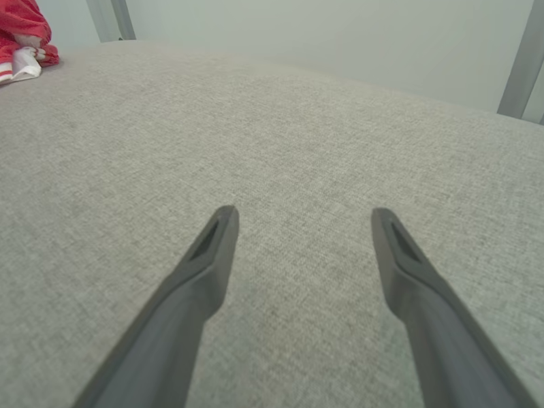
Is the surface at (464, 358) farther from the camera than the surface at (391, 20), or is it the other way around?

the surface at (391, 20)

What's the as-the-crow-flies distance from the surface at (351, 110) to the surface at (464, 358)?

Around 196 mm, point to point.

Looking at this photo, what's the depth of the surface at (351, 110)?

The surface at (351, 110) sits about 231 mm away.

